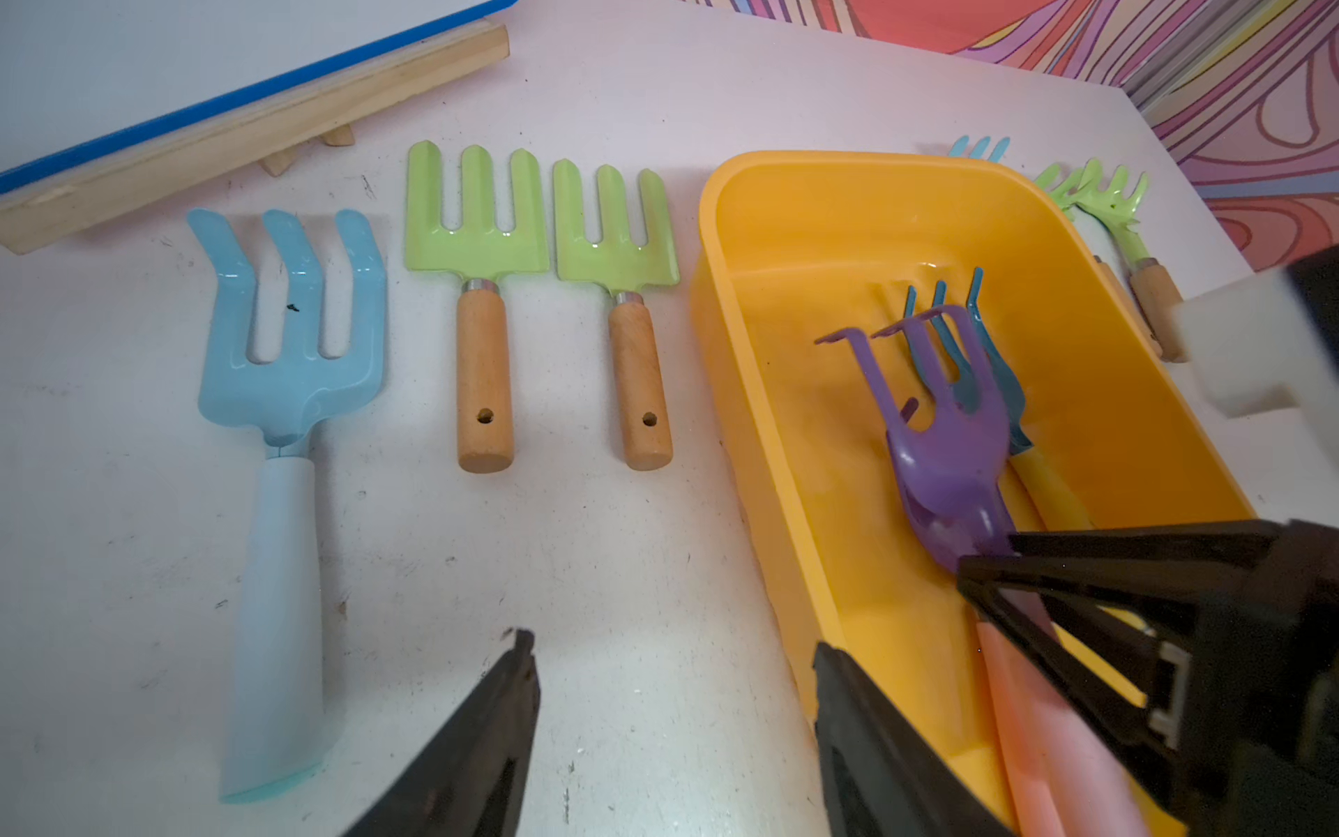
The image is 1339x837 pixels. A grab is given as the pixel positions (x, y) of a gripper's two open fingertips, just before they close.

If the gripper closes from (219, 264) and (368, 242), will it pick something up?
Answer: No

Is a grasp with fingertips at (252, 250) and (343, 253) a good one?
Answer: No

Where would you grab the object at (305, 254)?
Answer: [[278, 305], [310, 202]]

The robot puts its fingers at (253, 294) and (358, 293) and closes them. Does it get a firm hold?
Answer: No

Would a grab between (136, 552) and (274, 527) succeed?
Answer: No

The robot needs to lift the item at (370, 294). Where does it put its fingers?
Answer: [[232, 478], [352, 467]]

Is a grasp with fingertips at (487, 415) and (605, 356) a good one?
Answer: No

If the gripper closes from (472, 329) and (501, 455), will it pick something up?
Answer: No

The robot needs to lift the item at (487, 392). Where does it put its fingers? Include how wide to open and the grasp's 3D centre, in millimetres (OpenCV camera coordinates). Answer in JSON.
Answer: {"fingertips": [[434, 379], [535, 376]], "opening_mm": 44, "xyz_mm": [-86, -15, 218]}

